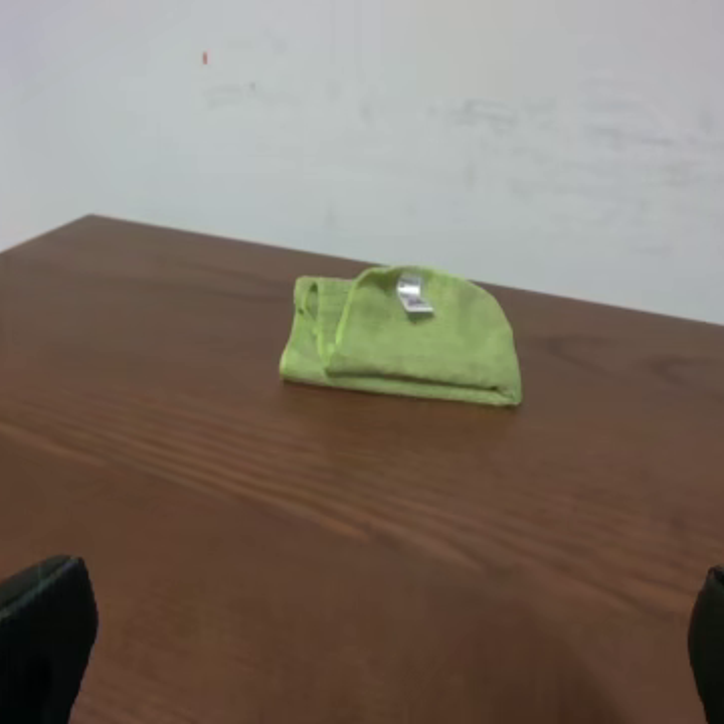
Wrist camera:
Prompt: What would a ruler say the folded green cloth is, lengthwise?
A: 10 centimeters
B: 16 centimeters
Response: B

